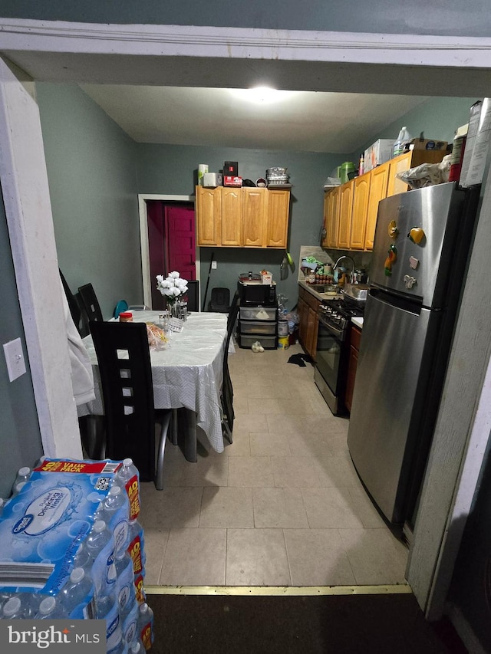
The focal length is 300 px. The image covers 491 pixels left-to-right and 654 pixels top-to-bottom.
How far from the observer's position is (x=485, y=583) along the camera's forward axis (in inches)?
39.9

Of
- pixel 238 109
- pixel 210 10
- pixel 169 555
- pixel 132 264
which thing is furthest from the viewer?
pixel 132 264

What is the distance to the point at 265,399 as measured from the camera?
2.88 m

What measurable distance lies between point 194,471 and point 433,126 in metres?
3.07

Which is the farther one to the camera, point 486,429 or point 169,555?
point 169,555

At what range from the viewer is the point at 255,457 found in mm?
2121

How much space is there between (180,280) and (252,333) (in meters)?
1.89

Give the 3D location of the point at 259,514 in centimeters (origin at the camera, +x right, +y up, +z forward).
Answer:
(8, -104, 168)

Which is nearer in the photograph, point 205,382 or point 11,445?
point 11,445

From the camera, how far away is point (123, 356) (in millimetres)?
1790

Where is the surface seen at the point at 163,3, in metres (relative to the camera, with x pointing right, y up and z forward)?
(-0.20, 0.79, 0.74)

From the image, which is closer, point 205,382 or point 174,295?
point 205,382

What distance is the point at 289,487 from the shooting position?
1.87 meters

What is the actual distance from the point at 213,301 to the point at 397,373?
320 centimetres

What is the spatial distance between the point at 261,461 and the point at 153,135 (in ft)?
12.3

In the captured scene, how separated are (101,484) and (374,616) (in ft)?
4.10

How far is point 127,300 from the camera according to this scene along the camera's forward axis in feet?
12.0

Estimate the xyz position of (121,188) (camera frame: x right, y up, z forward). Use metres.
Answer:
(-1.40, 1.57, 3.43)

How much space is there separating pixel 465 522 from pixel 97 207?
3.31 m

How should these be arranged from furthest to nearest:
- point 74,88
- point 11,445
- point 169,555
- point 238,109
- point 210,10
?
point 238,109 → point 74,88 → point 169,555 → point 11,445 → point 210,10

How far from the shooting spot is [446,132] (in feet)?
7.18

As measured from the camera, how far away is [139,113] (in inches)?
116

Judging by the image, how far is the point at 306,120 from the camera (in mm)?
3020
